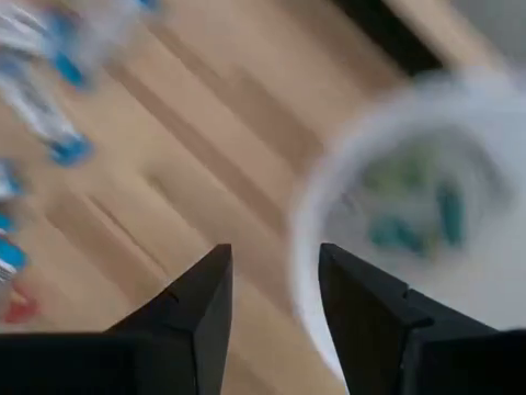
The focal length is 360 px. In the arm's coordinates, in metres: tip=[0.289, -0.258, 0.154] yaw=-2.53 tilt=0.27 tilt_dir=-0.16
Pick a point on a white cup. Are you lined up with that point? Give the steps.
White cup: at (459, 219)
Spot straight below the gripper: (304, 186)
Gap right in the picture: about 0.104 m
Gap up in the picture: about -0.018 m
Picture right, in the arm's axes = (cos(yaw), sin(yaw)) = (cos(-2.53), sin(-2.53)) = (-0.819, -0.574)
Picture up, in the arm's axes = (-sin(yaw), cos(yaw)) = (0.574, -0.819)
Move = gap right * picture right + gap up * picture up = 0.104 * (-0.819, -0.574) + (-0.018) * (0.574, -0.819) = (-0.096, -0.045) m
Goal = tip + move = (0.289, -0.258) + (-0.096, -0.045) = (0.193, -0.303) m
Distance to move = sqrt((-0.096)^2 + (-0.045)^2) = 0.106 m
Lined up (within 0.02 m)? 0.106 >= 0.02, so no
